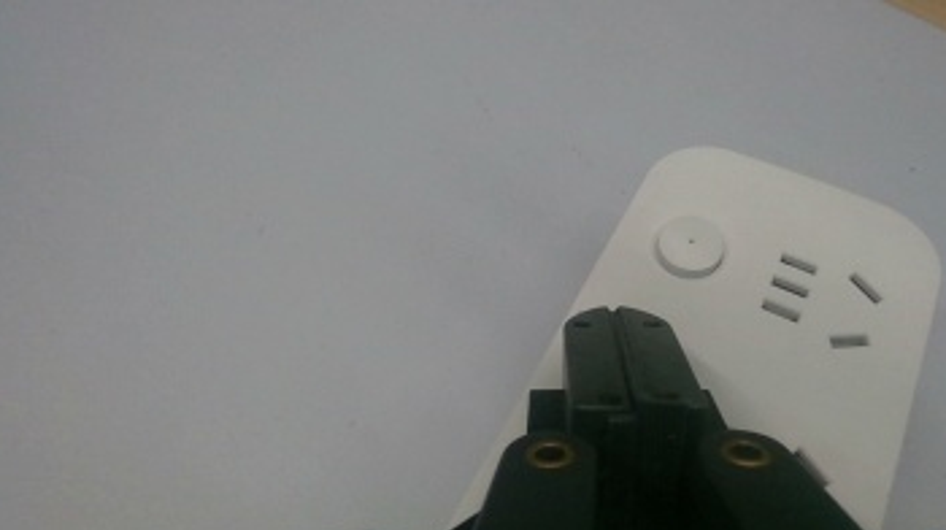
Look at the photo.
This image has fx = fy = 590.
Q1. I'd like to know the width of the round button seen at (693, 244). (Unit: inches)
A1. 0.5 inches.

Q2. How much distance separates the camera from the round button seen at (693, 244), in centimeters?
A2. 12.5 centimeters.

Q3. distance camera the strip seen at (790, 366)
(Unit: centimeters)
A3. 11.4 centimeters.

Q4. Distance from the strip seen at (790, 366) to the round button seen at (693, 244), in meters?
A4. 0.032 meters.

